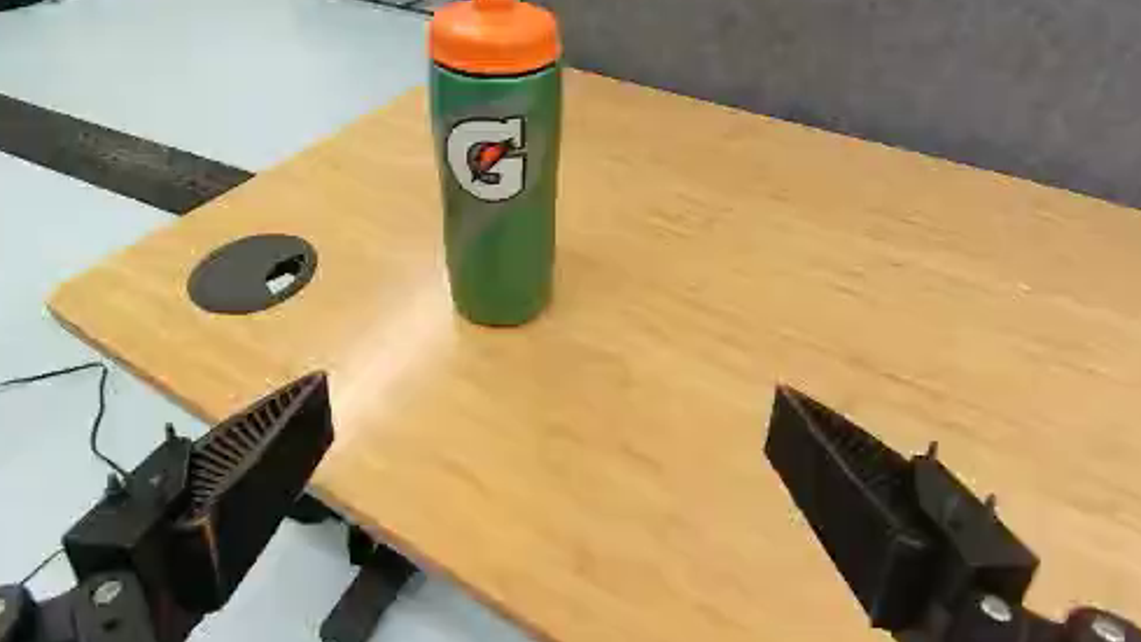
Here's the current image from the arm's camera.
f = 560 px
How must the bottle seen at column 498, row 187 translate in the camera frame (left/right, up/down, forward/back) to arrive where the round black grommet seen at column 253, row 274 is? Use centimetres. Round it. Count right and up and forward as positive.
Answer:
(-20, -5, 11)
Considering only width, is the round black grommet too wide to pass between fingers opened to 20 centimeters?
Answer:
no
